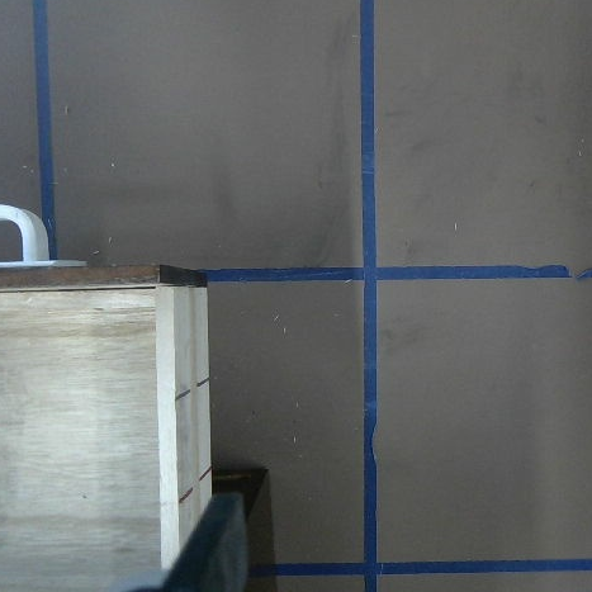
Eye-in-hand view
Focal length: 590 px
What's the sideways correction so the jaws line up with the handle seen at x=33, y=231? Left 7.5 in.
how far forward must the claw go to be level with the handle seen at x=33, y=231 5.9 in.
